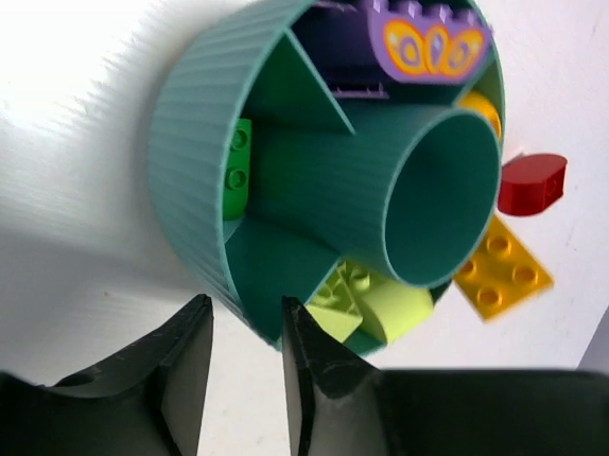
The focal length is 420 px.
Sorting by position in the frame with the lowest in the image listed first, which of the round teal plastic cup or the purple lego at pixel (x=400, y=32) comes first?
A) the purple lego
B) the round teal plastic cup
B
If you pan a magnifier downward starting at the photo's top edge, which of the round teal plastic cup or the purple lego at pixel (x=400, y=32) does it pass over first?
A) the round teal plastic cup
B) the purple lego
B
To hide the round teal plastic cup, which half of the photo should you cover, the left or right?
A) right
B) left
A
